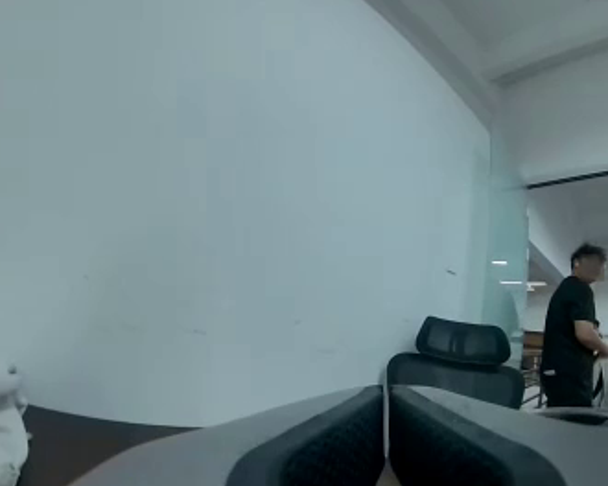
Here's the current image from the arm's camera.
[request] Answer this for the image: the surface at (542, 197) closer to the camera than the surface at (476, 319)? (yes/no)
[reply] No
[request] Does the surface at (583, 111) fall at a range of less than 81 centimetres from the camera? (yes/no)
[reply] No
[request] what is distance of the surface at (352, 289) to the camera
Round it.
[reply] 97 centimetres
[request] Compute the depth of the surface at (479, 337) in camera coordinates. Round it.
[reply] 91 centimetres
[request] Determine whether the surface at (225, 15) is located at a distance greater than 200 centimetres from the camera. (yes/no)
[reply] No
[request] How far is the surface at (225, 15) away from the surface at (268, 356)? Round it.
[reply] 110 centimetres
